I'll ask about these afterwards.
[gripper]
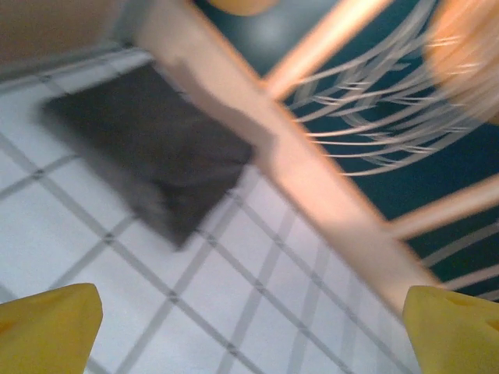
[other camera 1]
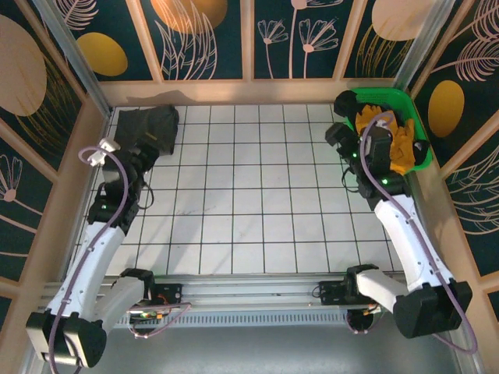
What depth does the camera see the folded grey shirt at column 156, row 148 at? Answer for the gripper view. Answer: 38.7 centimetres
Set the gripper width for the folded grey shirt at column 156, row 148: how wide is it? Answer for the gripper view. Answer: 21.6 centimetres
